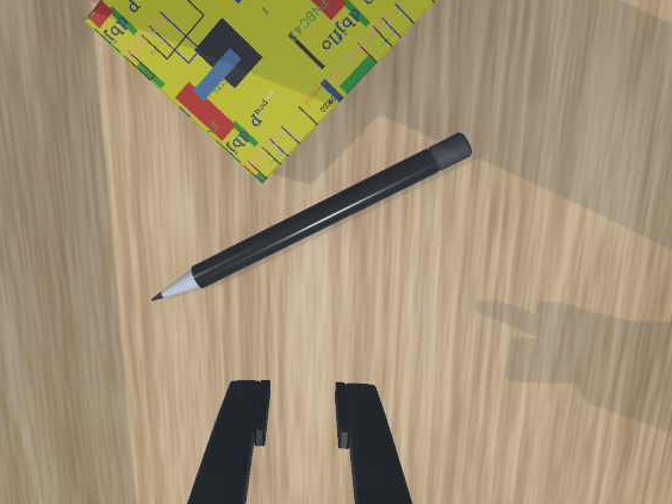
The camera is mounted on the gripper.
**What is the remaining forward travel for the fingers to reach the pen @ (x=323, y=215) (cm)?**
The approach-axis offset between the TCP and the pen @ (x=323, y=215) is 9.3 cm.

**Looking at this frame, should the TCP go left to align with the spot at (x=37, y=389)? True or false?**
true

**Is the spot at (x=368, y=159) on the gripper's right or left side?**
Measured against the claw, the spot at (x=368, y=159) lies right.

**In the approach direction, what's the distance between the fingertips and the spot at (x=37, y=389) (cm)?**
Only counting the approach direction, the spot at (x=37, y=389) is forward of the fingertip plane by 9.8 cm.

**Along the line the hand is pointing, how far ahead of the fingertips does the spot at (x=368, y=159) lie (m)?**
Along where the gripper points, the separation between its tips and the spot at (x=368, y=159) is 0.103 m.

